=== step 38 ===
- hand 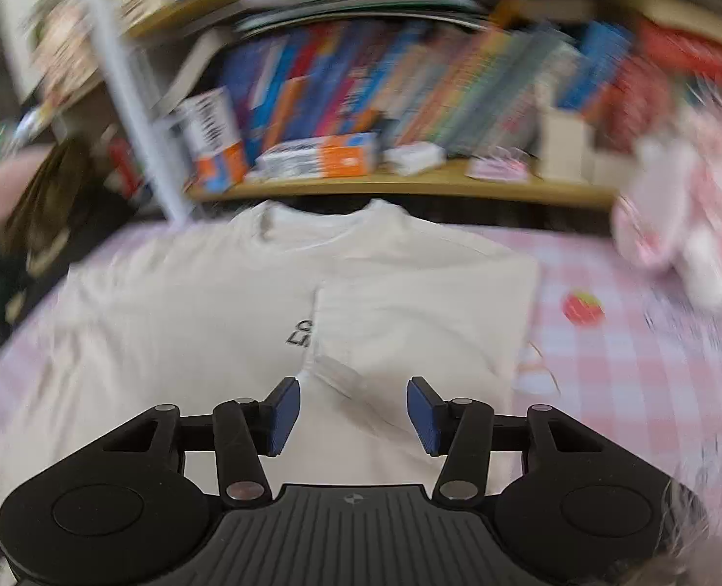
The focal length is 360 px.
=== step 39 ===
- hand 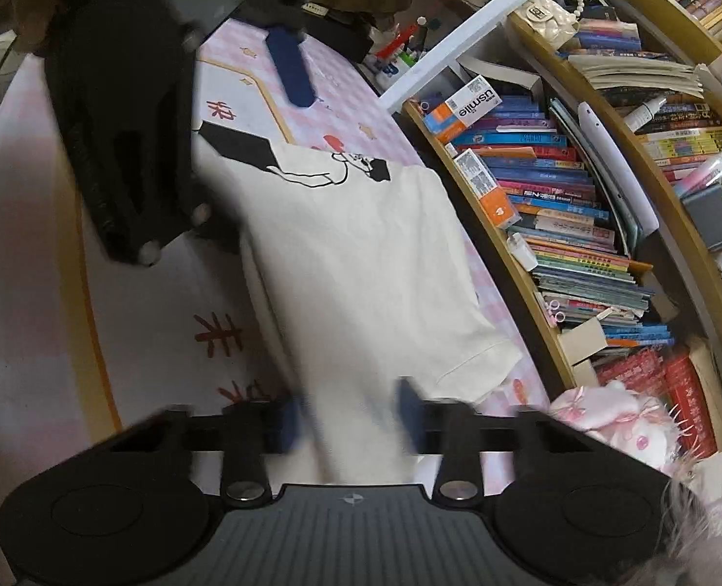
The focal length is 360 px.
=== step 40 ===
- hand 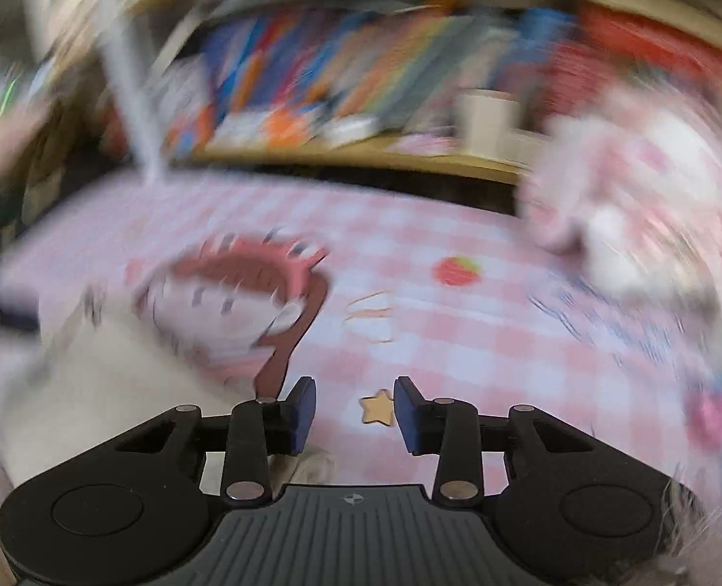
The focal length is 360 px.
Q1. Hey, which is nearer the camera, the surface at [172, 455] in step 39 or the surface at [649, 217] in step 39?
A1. the surface at [172, 455] in step 39

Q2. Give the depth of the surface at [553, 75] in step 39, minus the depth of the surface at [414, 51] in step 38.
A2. 20.1 cm

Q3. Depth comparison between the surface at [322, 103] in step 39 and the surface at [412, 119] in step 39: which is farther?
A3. the surface at [412, 119] in step 39

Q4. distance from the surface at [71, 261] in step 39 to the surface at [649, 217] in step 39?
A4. approx. 58.5 cm

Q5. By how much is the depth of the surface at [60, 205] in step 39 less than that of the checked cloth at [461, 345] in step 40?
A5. 12.5 cm

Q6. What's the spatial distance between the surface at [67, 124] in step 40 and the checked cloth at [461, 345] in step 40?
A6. approx. 80.4 cm

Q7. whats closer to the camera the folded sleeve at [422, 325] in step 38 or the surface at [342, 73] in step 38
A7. the folded sleeve at [422, 325] in step 38

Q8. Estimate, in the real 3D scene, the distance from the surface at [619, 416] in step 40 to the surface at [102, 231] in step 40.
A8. approx. 74.5 cm

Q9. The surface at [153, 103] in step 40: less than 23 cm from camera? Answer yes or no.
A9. no

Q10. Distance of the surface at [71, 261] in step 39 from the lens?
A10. approx. 12.1 cm

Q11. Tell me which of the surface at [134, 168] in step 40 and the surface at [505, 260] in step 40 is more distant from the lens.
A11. the surface at [134, 168] in step 40

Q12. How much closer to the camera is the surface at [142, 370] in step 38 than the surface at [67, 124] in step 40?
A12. 20.4 cm

